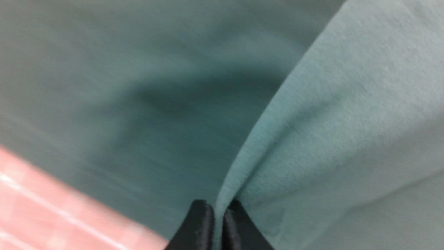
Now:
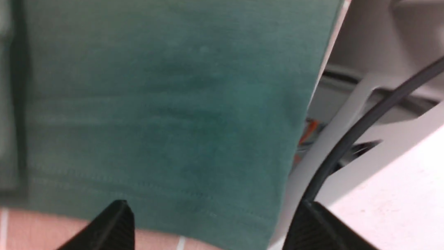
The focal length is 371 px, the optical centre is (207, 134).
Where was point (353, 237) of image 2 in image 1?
on the gripper
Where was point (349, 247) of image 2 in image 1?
on the gripper
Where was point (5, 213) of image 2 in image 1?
out of view
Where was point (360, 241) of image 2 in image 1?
on the gripper
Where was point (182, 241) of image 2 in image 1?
out of view
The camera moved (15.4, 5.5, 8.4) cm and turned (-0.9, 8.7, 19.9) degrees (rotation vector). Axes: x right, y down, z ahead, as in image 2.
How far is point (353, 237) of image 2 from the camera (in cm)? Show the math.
Match in image 1: it moves with the camera, so can't triangulate
Depth by eye ≈ 9.1 cm
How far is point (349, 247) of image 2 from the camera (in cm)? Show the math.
Match in image 1: it moves with the camera, so can't triangulate
Depth by eye ≈ 8.6 cm
